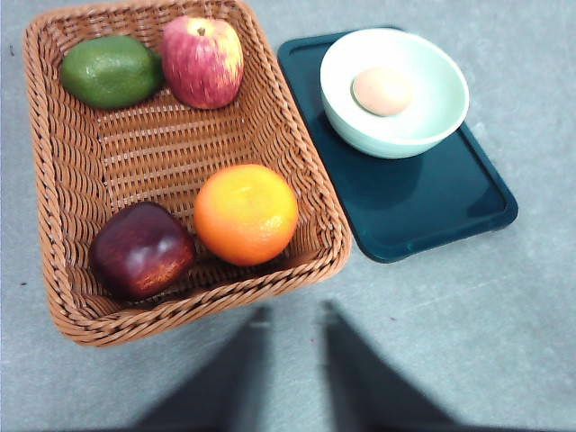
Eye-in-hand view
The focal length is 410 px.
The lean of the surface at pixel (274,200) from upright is 77°.
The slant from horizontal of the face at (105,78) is 57°.
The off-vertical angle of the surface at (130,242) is 82°.
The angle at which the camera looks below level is 62°.
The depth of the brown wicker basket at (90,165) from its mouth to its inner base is 55 millimeters.
